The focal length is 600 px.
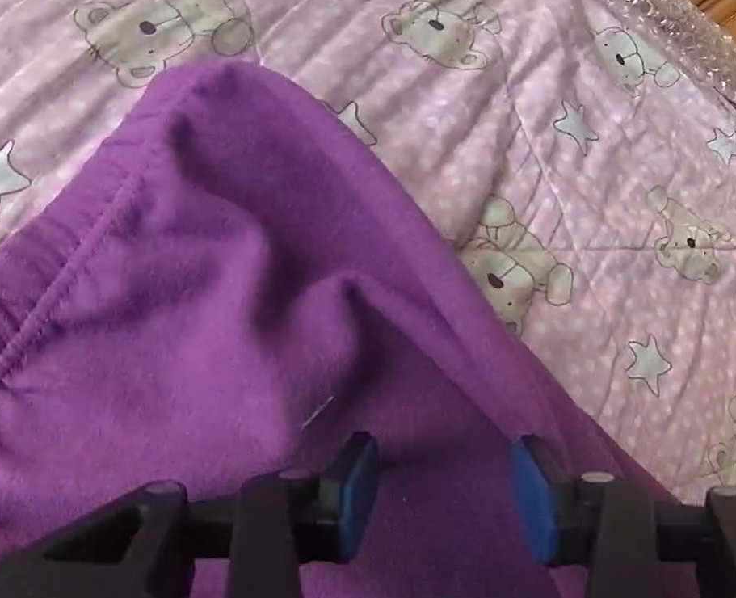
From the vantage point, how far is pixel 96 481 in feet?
0.480

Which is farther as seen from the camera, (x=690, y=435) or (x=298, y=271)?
(x=690, y=435)

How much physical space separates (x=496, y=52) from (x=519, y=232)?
95 mm

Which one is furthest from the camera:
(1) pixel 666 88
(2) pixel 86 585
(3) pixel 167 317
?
(1) pixel 666 88

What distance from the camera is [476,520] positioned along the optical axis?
172 millimetres

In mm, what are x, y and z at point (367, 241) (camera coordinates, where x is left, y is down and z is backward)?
(0, -18, -186)

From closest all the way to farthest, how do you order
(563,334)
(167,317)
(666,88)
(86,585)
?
(86,585), (167,317), (563,334), (666,88)

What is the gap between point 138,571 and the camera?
70mm

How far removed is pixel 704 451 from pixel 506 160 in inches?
6.81

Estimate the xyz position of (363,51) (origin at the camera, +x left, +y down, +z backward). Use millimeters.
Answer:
(4, -105, -245)

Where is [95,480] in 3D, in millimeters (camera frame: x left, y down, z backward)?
(74, 47, -147)

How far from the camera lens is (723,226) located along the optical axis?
0.308 metres

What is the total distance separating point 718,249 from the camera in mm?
301

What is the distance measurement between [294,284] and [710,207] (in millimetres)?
258

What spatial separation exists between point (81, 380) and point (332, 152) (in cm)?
10.0

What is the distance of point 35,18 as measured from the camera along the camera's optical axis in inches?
7.58

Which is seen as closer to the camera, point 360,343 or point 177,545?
point 177,545

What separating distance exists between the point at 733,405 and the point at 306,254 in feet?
0.795

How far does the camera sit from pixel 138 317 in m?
0.167

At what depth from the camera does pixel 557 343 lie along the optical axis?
24.1 cm

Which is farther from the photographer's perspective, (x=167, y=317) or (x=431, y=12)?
(x=431, y=12)

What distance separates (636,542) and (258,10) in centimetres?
23.4

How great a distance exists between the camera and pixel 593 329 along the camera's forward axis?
0.251m
